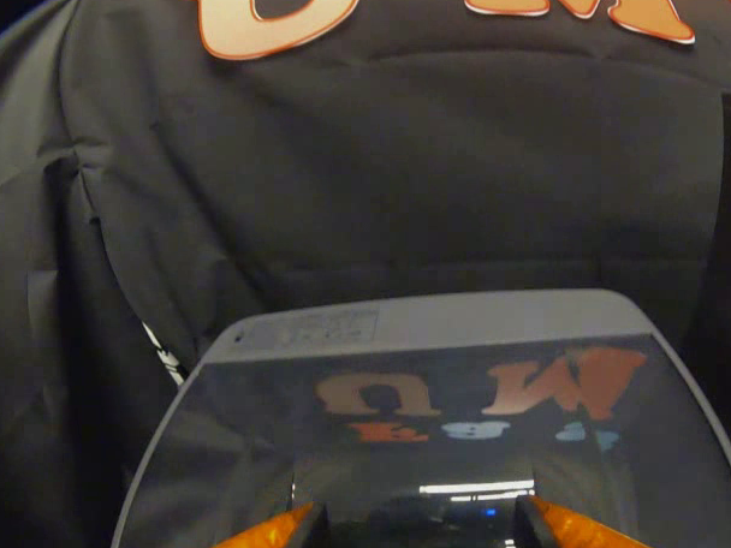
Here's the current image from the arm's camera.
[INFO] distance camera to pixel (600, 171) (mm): 503
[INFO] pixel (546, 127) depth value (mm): 496
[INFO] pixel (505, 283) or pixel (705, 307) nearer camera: pixel (705, 307)
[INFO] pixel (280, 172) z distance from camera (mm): 627
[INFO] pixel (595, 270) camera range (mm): 576
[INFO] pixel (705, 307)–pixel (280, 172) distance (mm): 624
